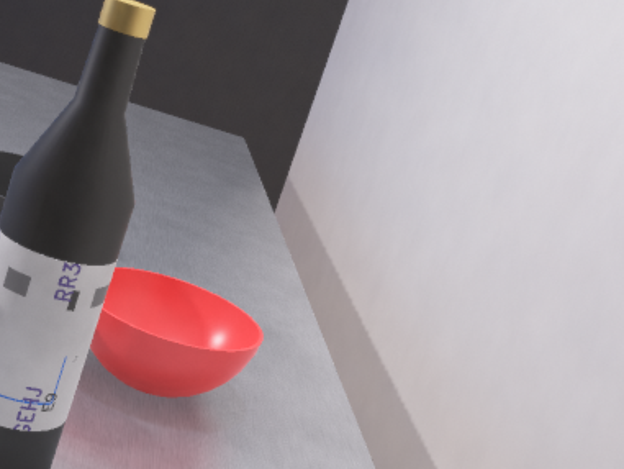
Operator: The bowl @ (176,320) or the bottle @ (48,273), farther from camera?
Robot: the bowl
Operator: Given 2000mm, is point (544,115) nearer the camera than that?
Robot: yes
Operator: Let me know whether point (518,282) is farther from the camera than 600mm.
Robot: yes
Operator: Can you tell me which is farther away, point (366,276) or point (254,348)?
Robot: point (366,276)
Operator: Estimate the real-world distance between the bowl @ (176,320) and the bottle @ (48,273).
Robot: roughly 340mm
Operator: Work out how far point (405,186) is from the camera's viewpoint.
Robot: roughly 1458mm
